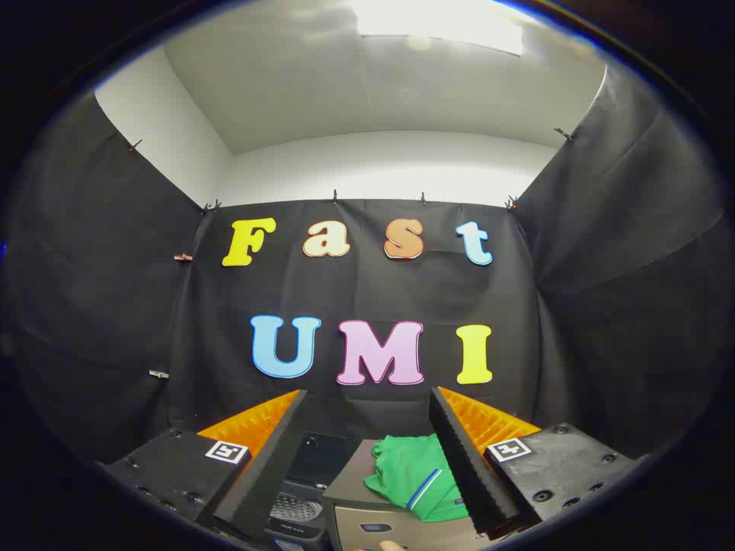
How far away does the spot at (x=410, y=259) sit from the point where this was shot? A rough figure will do. -> around 1.17 meters
Estimate depth: the spot at (x=260, y=236). A rough figure will do. -> around 1.29 meters
What's the depth of the spot at (x=187, y=325) in this frame? A rough figure will do. -> around 1.02 meters
Along the viewing direction, how far away is the spot at (x=404, y=109)? A rough figure will do. -> around 1.92 meters
In this photo, does the spot at (x=416, y=270) lie less than 0.84 meters from the point the shot was taken from? -> no
Which has more distance from the camera: the spot at (x=387, y=139) or the spot at (x=377, y=263)? -> the spot at (x=387, y=139)
What distance is there between the spot at (x=387, y=139) and the spot at (x=260, y=236)? A rough figure will do. -> around 1.86 meters
